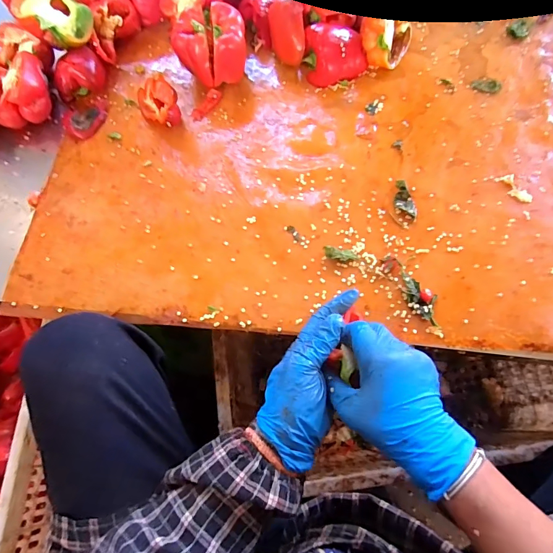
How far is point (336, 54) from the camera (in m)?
0.560
